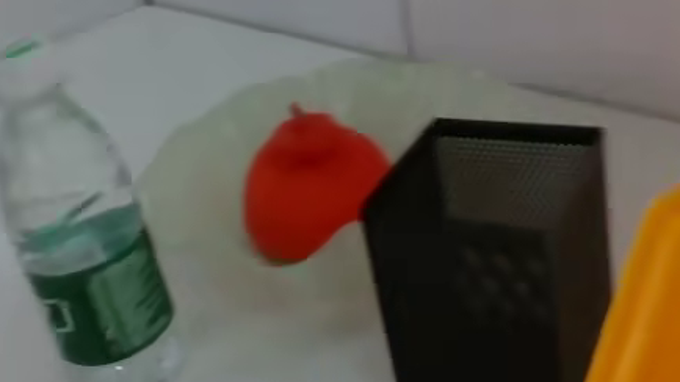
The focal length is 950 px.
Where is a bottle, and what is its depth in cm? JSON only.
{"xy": [63, 180], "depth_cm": 41.3}
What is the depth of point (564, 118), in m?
0.60
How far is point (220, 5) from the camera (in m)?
0.93
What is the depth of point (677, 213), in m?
0.30
